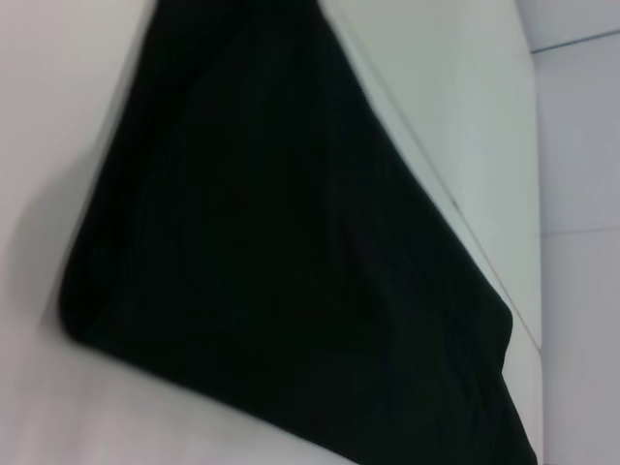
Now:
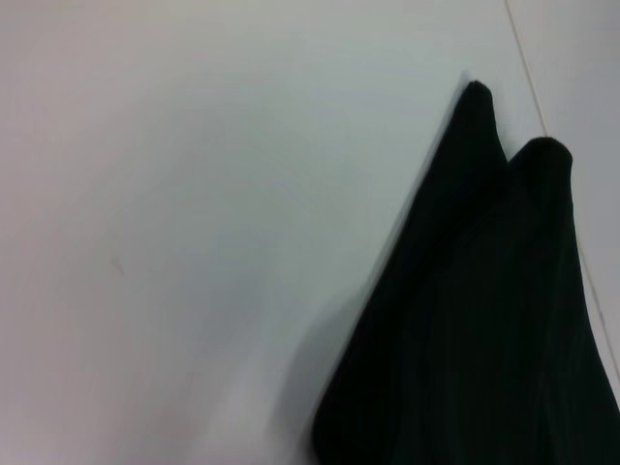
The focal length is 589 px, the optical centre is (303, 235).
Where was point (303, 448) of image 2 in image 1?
[56, 321]
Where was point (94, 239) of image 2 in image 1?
out of view
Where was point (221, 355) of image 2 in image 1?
out of view
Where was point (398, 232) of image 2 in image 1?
[130, 88]
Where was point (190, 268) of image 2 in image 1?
out of view
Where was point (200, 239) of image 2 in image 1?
out of view
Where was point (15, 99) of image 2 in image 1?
out of view
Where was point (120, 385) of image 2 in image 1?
out of view
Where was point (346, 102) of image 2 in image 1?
out of view
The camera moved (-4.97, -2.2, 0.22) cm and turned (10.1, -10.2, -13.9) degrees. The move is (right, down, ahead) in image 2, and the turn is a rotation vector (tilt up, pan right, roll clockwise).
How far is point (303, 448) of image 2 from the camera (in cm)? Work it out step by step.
Match in image 1: (56, 321)
Lens distortion: small
With the camera's turn undone = (56, 321) rotated by (-10.1, 10.2, 13.9) degrees = (140, 373)
Parallax in x = 140 - 303 = -163 px
Pixels from centre = 140 - 303 = -163 px
Depth = (focal length * move right - pixels from centre * move ahead) / parallax = (589 * (-4.97) - (-163) * 0.22) / (-163) = (-2927.33 - (-35.86)) / (-163) = -2891.47 / (-163) = 17.7 cm
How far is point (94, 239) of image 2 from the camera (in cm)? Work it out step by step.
Match in image 1: out of view, so can't triangulate
Estimated depth: about 12.6 cm
